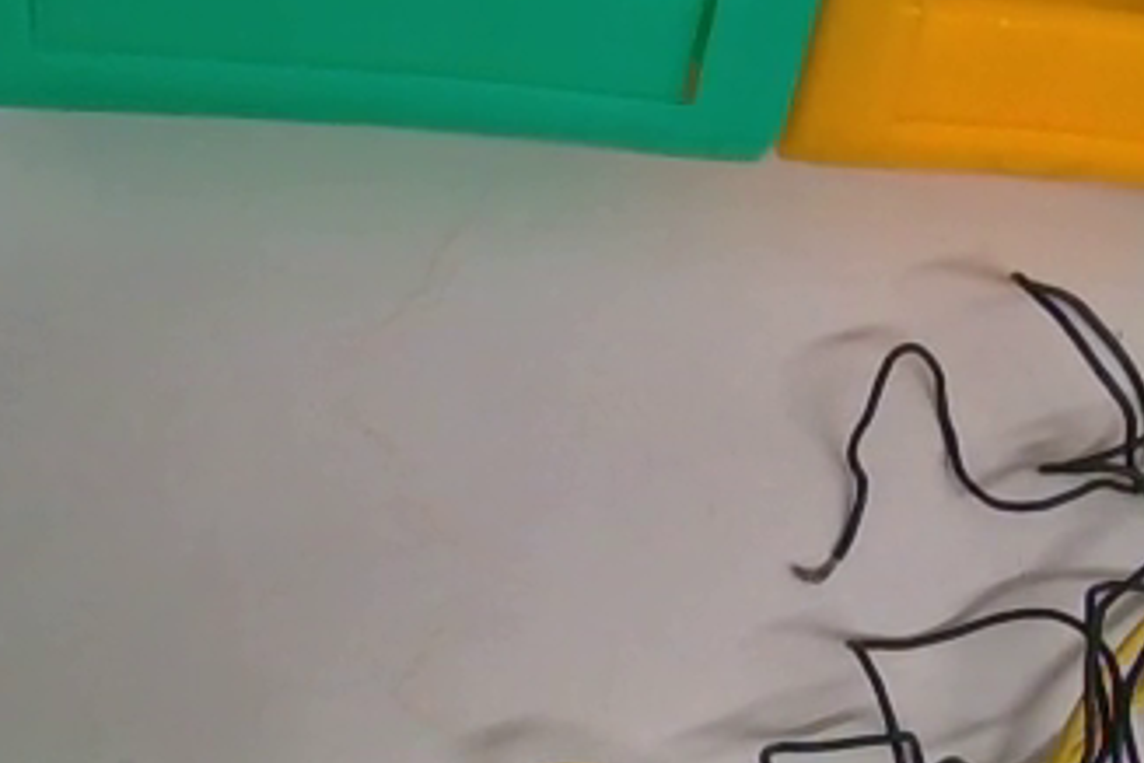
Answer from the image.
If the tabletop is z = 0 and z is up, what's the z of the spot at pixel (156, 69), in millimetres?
33
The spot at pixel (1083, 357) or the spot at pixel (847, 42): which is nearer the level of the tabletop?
spot at pixel (1083, 357)
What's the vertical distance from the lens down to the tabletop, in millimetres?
210
